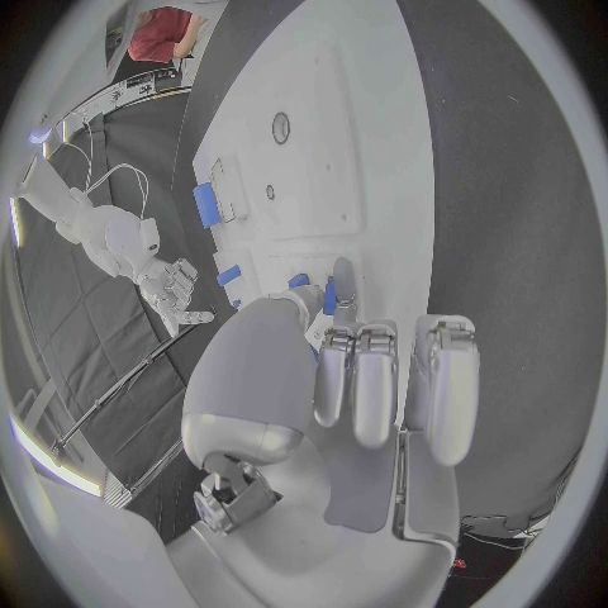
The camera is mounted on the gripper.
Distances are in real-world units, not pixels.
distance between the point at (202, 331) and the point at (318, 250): 106.3 cm
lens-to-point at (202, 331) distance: 96.4 cm
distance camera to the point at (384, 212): 10.0 cm
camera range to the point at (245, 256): 24.6 cm
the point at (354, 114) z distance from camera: 8.2 cm
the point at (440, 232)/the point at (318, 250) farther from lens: the point at (318, 250)
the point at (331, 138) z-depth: 9.4 cm
